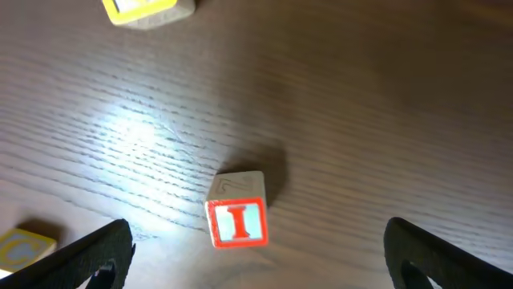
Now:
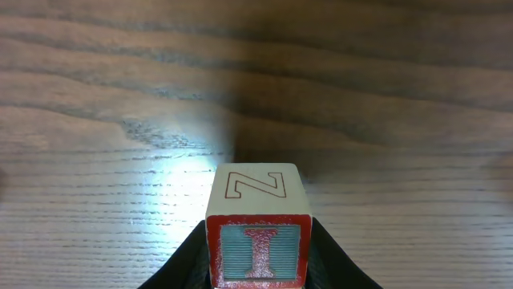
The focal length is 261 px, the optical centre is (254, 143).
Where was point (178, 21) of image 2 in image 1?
out of view
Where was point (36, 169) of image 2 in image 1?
out of view
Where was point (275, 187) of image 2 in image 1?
moved
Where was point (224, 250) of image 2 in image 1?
moved
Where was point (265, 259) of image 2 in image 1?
moved
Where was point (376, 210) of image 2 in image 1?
out of view
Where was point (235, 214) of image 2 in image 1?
moved
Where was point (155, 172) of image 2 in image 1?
out of view
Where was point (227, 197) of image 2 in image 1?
moved
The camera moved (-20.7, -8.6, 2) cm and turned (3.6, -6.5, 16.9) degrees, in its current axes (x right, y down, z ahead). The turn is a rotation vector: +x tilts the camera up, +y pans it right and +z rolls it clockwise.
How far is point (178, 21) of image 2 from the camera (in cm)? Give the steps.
Same point in image 1: out of view, so can't triangulate
Estimated depth ≈ 9.7 cm
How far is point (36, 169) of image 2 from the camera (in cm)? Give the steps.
Same point in image 1: out of view, so can't triangulate
Estimated depth ≈ 11.6 cm
